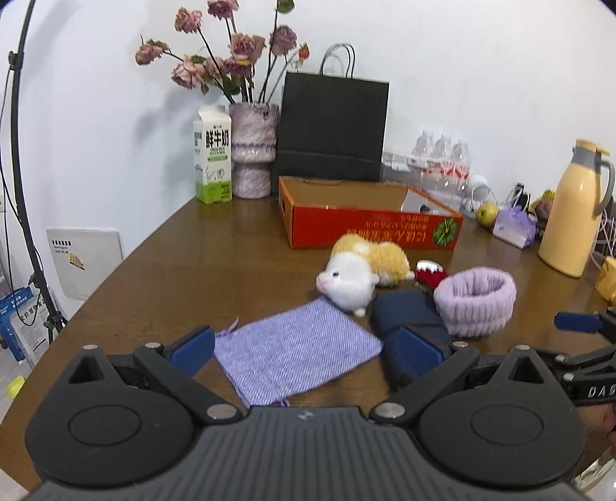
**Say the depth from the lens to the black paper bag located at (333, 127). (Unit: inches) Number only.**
24.9

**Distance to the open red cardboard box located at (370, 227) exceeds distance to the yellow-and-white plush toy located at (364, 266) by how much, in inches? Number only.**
5.5

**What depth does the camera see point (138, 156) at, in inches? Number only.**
29.0

